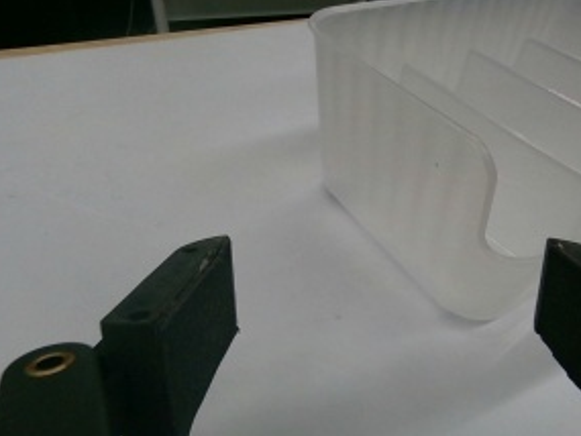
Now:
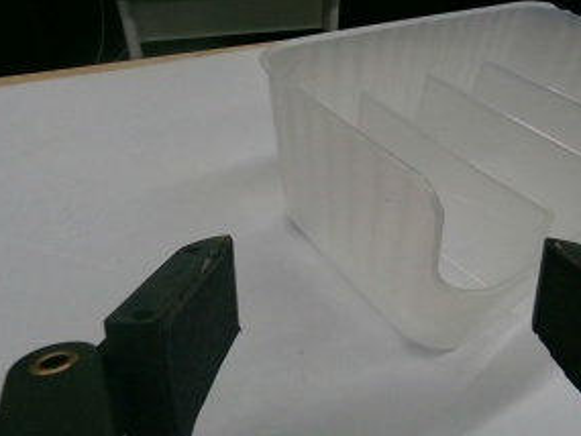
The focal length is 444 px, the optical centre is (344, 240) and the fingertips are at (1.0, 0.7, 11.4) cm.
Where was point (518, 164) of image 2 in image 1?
[562, 139]
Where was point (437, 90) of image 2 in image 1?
[479, 65]
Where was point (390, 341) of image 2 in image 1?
[425, 312]
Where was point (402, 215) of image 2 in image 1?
[451, 180]
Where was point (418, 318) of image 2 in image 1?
[458, 288]
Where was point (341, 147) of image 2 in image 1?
[389, 111]
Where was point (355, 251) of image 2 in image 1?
[395, 220]
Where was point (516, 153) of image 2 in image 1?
[561, 129]
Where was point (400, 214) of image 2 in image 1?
[448, 179]
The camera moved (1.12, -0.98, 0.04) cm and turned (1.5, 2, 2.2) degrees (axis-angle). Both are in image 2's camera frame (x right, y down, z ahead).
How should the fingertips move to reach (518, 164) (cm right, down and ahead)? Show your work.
Match in image 1: (562, 139)
Lens distortion: small
Corrected for the turn = (562, 139) rotated by (-1.5, -2, -2.2) degrees = (538, 145)
Disparity in x = 538 - 518 = 20 px
Pixels from centre = 538 - 344 = 194 px
Depth = (focal length · move right - pixels from centre · move ahead) / disparity = (444 · 1.12 - 194 · 0.04) / 20 = (497.28 - 7.76) / 20 = 489.52 / 20 = 24.5 cm
Right of the camera = (x - centre x) · depth / focal length = (518 - 344) · 24.5 / 444 = 9.6 cm
Down from the camera = (y - centre y) · depth / focal length = (164 - 240) · 24.5 / 444 = -4.2 cm
Offset = (right, down, depth) - fingertips = (9.6, -4.2, 24.5) - (1.0, 0.7, 11.4) = (8.6, -4.9, 13.1) cm
Would the fingertips close on that exact spot? no
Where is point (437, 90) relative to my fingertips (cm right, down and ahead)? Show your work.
Match in image 1: (479, 65)
Lens distortion: small
Corrected for the turn = (479, 65) rotated by (-1.5, -2, -2.2) degrees = (455, 75)
Disparity in x = 455 - 437 = 18 px
Pixels from centre = 455 - 344 = 111 px
Depth = (focal length · move right - pixels from centre · move ahead) / disparity = (444 · 1.12 - 111 · 0.04) / 18 = (497.28 - 4.44) / 18 = 492.84 / 18 = 27.4 cm
Right of the camera = (x - centre x) · depth / focal length = (437 - 344) · 27.4 / 444 = 5.7 cm
Down from the camera = (y - centre y) · depth / focal length = (90 - 240) · 27.4 / 444 = -9.3 cm
Offset = (right, down, depth) - fingertips = (5.7, -9.3, 27.4) - (1.0, 0.7, 11.4) = (4.7, -10.0, 16.0) cm
Would the fingertips close on that exact spot? no
